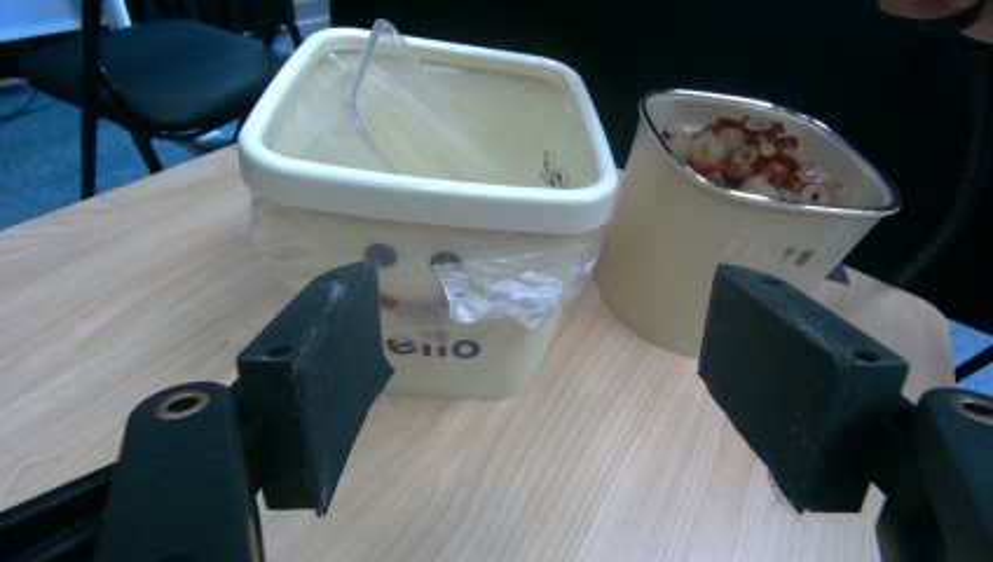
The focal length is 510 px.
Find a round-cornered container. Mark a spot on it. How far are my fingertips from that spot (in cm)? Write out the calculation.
Where the fingertips would meet: at (542, 310), depth ≈ 11.2 cm
Round-cornered container: at (481, 244), depth ≈ 21.0 cm
Ahead = object depth - fingertip depth = 21.0 - 11.2 = 9.8 cm
Right of the fingertips ≈ -1.6 cm
Down from the fingertips ≈ -2.1 cm
Straight-line distance = √(ahead² + right² + down²) = √(9.8² + (-1.6)² + (-2.1)²) = 10.1 cm
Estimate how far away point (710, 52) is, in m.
1.01
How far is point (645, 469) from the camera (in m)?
0.28
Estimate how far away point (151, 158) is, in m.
0.81
